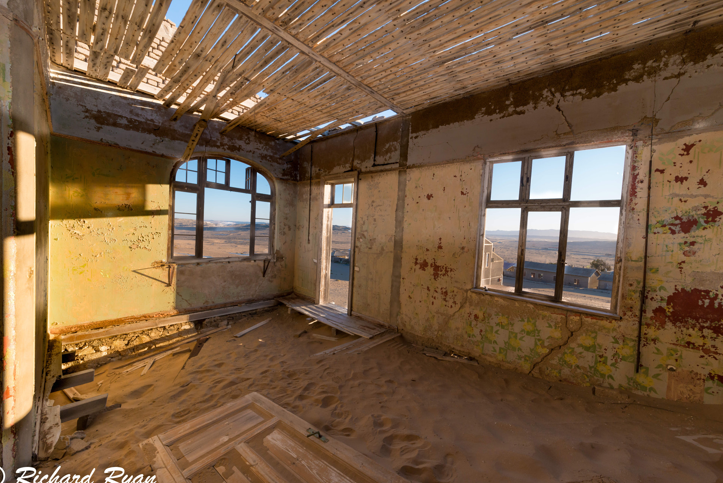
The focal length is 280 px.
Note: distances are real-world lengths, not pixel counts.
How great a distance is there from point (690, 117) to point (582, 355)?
2.59 metres

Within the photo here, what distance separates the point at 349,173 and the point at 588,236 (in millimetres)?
3902

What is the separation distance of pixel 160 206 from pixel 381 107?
405cm

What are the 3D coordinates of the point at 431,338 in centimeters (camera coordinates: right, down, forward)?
(109, 151, 432)

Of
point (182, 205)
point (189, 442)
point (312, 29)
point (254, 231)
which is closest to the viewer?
point (189, 442)

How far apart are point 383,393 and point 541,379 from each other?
194 centimetres

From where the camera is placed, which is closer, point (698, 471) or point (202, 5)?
point (698, 471)

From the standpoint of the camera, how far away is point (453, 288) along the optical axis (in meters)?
4.09

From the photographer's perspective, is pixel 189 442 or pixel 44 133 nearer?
pixel 189 442

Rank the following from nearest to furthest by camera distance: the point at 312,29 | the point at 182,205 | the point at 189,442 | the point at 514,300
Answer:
the point at 189,442 → the point at 312,29 → the point at 514,300 → the point at 182,205

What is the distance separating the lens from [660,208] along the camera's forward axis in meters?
2.75

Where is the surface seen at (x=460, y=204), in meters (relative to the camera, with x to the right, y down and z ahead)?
(1.44, -0.53, 4.01)

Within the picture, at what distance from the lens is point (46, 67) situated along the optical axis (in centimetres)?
316

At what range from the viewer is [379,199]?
505cm

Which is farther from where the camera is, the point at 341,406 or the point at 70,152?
the point at 70,152

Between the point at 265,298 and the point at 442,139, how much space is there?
487 centimetres

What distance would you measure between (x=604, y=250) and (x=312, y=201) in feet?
16.7

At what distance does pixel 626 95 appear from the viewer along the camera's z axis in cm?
289

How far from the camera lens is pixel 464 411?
2.81 meters

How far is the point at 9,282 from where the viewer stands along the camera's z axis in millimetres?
1767

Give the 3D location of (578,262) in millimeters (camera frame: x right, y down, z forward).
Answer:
(3258, 314, 4134)

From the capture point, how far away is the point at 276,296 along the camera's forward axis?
643 cm

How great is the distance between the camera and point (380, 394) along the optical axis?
313cm
